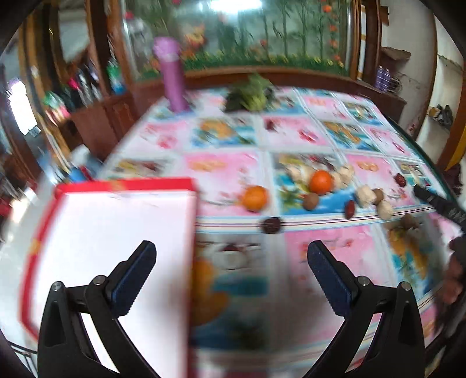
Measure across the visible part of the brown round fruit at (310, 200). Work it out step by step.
Physical span ≈ 2.3 cm
Edges: (306, 210), (315, 193)
Span in the image = sqrt((315 - 306)^2 + (210 - 193)^2) = 19 px
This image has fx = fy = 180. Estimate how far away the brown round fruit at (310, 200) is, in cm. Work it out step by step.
Distance = focal length * physical span / span in the image = 180 * 2.3 / 19 = 21.8 cm
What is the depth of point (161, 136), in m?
0.368
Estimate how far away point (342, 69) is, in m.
0.972
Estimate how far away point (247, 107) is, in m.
0.408
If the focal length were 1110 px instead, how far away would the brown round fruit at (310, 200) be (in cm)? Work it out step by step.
Distance = focal length * physical span / span in the image = 1110 * 2.3 / 19 = 134.4 cm
